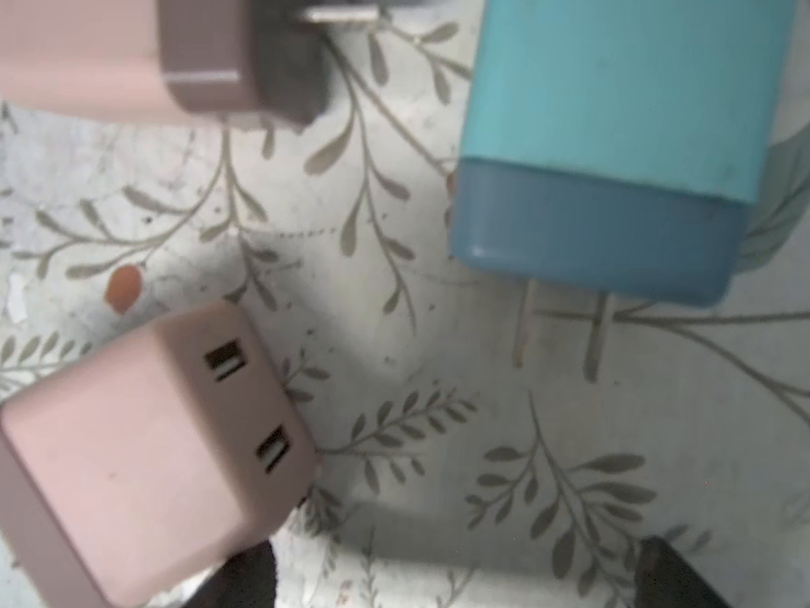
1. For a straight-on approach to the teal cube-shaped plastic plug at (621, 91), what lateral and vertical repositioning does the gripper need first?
2.1 centimeters right; 8.3 centimeters up
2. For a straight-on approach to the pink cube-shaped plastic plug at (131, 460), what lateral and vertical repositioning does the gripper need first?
5.6 centimeters left; 2.9 centimeters up
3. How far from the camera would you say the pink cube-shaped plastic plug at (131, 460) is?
~8.0 centimeters
